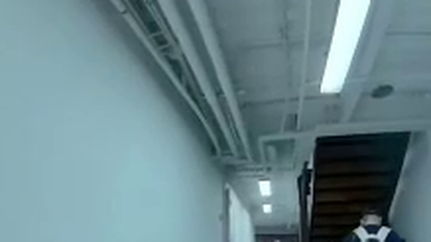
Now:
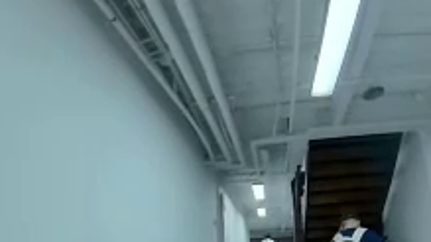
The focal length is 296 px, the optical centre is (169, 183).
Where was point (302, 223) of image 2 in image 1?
[307, 220]
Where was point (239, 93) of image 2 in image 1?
[247, 88]
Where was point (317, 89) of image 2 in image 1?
[326, 86]
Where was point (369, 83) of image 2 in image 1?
[378, 81]
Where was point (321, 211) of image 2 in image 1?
[328, 209]
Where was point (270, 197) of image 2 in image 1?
[276, 194]
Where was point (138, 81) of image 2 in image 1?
[147, 75]
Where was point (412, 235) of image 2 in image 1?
[418, 235]
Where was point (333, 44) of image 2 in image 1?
[343, 41]
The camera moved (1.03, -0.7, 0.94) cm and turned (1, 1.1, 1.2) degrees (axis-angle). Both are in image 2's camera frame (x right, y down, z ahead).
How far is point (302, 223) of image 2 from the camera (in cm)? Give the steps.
Match in image 1: (307, 220)
Lens distortion: too large to triangulate
Depth ≈ 441.9 cm
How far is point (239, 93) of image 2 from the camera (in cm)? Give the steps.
Match in image 1: (247, 88)
Lens distortion: too large to triangulate
Depth ≈ 288.1 cm
